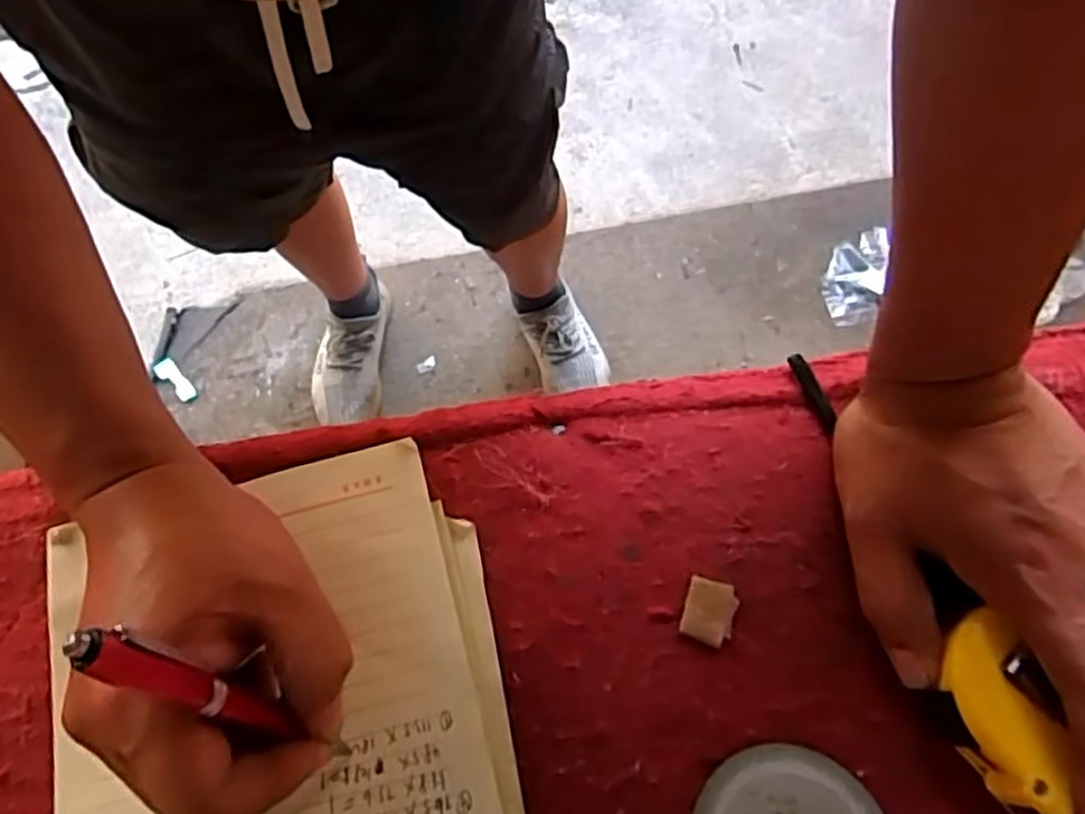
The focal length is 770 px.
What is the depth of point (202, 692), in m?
0.258
